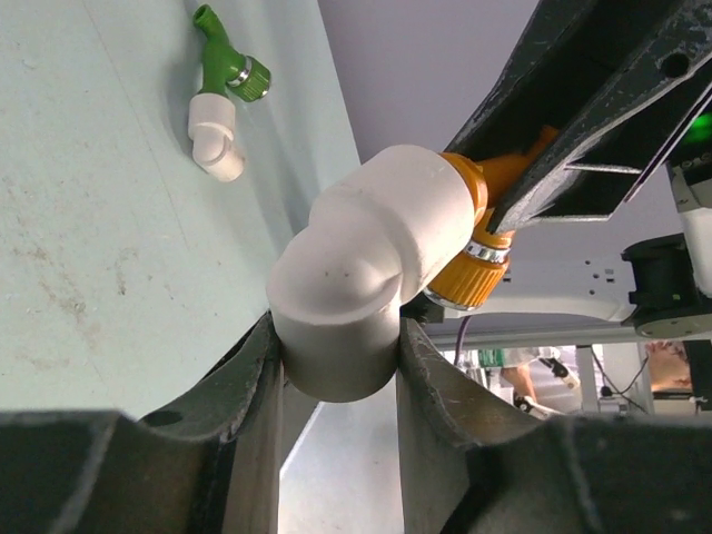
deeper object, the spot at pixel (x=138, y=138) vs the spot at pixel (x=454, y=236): The spot at pixel (x=138, y=138)
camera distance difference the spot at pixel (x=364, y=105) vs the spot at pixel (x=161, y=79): 42 cm
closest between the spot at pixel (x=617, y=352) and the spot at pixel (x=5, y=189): The spot at pixel (x=5, y=189)
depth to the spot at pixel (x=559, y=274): 51 cm
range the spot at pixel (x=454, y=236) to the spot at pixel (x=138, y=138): 30 cm
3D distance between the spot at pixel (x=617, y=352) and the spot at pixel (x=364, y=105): 67 cm
